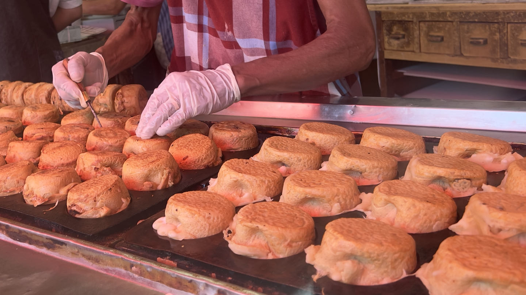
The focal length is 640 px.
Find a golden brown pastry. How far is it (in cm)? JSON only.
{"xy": [363, 252], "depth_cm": 55.5}
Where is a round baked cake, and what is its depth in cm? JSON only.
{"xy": [325, 135], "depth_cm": 76.2}
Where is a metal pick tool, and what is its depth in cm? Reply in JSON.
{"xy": [83, 93], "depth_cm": 90.6}
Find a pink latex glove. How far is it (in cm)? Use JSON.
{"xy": [187, 99], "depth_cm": 79.8}
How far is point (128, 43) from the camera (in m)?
1.14
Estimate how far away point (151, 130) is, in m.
0.80
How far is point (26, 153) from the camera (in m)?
0.82
